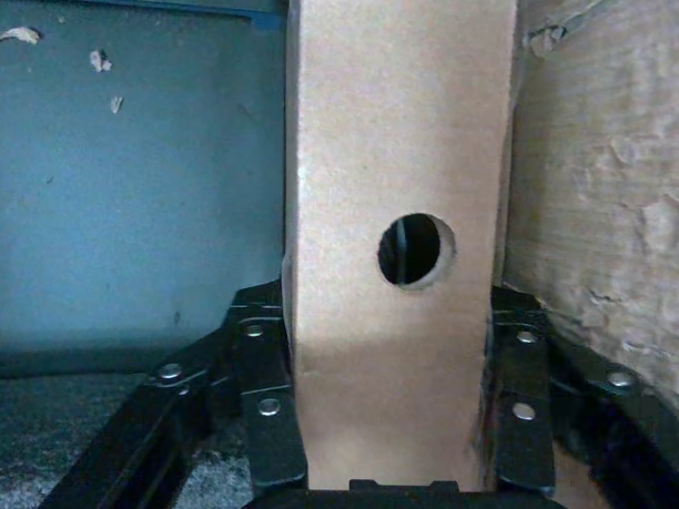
Prompt: For the log: distance between the box at 394,124 and the spot at pixel 263,33?
1) 160 mm 2) 555 mm 3) 243 mm 4) 367 mm
Response: 1

Prompt: Nearer to camera: the spot at pixel 107,284, or the spot at pixel 196,363?
1) the spot at pixel 196,363 2) the spot at pixel 107,284
Response: 1

Prompt: Which sits further from the lens, the spot at pixel 644,405 or the spot at pixel 607,333?
1) the spot at pixel 644,405 2) the spot at pixel 607,333
Response: 2

